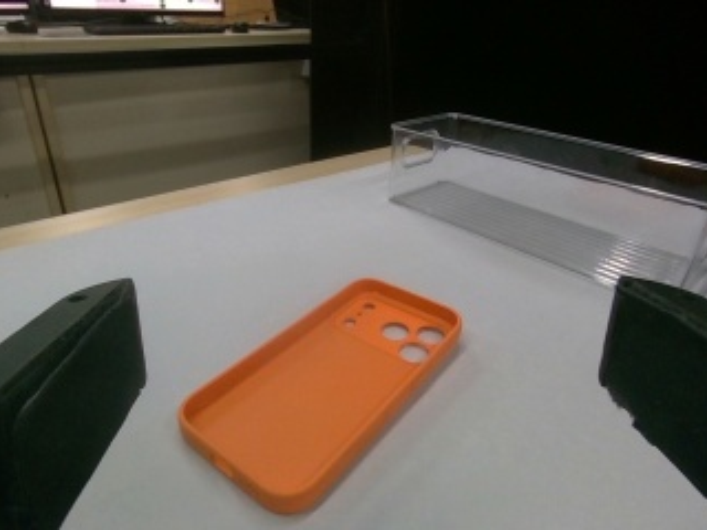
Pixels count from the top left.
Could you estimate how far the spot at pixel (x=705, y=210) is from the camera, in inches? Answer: 11.5
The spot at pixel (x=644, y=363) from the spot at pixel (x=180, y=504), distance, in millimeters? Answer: 172
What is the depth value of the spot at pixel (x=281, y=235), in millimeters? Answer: 391
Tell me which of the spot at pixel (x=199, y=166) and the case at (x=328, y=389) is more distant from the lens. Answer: spot at pixel (x=199, y=166)
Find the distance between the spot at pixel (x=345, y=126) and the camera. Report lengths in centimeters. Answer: 147.4
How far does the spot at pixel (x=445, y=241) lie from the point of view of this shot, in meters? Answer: 0.401
